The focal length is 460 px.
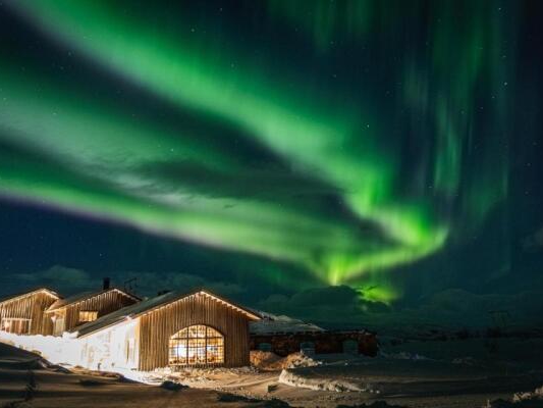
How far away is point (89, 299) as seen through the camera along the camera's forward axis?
4137cm

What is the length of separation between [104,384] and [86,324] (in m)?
28.7

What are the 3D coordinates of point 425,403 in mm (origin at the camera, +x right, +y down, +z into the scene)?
(4368, 5680, 13253)

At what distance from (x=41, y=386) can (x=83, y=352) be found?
23.9 metres

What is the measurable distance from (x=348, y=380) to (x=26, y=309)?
3556 cm

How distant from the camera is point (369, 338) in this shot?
3794 centimetres

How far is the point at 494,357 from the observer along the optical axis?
1590 inches

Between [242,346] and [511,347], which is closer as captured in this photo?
[242,346]

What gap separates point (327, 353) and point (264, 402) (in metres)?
30.3

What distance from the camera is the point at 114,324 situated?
2882 cm

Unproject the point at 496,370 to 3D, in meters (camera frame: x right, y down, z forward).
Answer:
(11.10, 8.25, 23.14)

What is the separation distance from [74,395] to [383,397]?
401 inches

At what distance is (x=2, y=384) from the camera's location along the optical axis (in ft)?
27.8

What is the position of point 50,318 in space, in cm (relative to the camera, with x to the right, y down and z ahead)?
(-2096, 1089, 4280)

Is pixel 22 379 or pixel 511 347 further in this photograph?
pixel 511 347

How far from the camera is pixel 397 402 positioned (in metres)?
13.5

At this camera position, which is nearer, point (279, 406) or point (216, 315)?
point (279, 406)

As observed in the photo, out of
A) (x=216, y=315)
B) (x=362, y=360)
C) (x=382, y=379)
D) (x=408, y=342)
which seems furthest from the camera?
(x=408, y=342)

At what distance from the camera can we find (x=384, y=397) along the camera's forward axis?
14.9 metres

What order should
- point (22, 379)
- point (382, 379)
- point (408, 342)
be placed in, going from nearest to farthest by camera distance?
1. point (22, 379)
2. point (382, 379)
3. point (408, 342)

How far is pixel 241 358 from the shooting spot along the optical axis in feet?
105

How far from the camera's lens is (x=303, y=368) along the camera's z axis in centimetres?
2360

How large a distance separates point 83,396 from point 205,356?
79.5ft
